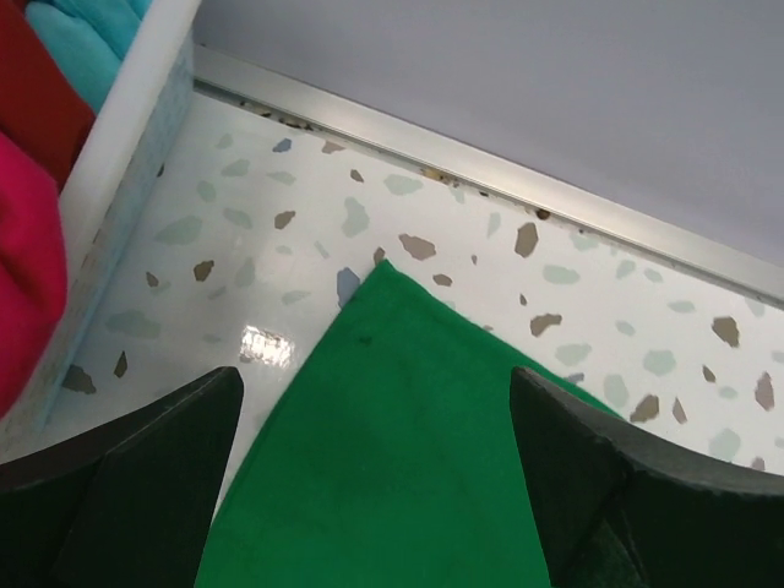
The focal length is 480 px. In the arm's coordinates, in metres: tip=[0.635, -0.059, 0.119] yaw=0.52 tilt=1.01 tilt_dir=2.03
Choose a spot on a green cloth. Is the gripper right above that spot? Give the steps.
Green cloth: pixel (380, 480)
Where the gripper would land: (362, 377)
Error right in the image: about 0.010 m
Error up in the image: about -0.051 m
Image right, in the arm's axes = (cos(yaw), sin(yaw)) = (cos(0.52), sin(0.52)) = (0.868, 0.497)
Image up, in the arm's axes = (-sin(yaw), cos(yaw)) = (-0.497, 0.868)
Move = error right * image right + error up * image up = 0.010 * (0.868, 0.497) + (-0.051) * (-0.497, 0.868) = (0.034, -0.039) m
Goal = tip + move = (0.635, -0.059) + (0.034, -0.039) = (0.669, -0.098) m
Length of the move = sqrt(0.034^2 + (-0.039)^2) = 0.052 m
Lined up (within 0.02 m)? 0.052 >= 0.02, so no
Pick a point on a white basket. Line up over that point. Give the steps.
White basket: pixel (137, 125)
Where the gripper would land: (362, 377)
Error right in the image: about -0.075 m
Error up in the image: about 0.076 m
Image right, in the arm's axes = (cos(yaw), sin(yaw)) = (cos(0.52), sin(0.52)) = (0.868, 0.497)
Image up, in the arm's axes = (-sin(yaw), cos(yaw)) = (-0.497, 0.868)
Move = error right * image right + error up * image up = -0.075 * (0.868, 0.497) + 0.076 * (-0.497, 0.868) = (-0.103, 0.029) m
Goal = tip + move = (0.635, -0.059) + (-0.103, 0.029) = (0.532, -0.030) m
Length of the move = sqrt((-0.103)^2 + 0.029^2) = 0.107 m
Already lined up (within 0.02 m)? 0.107 >= 0.02, so no
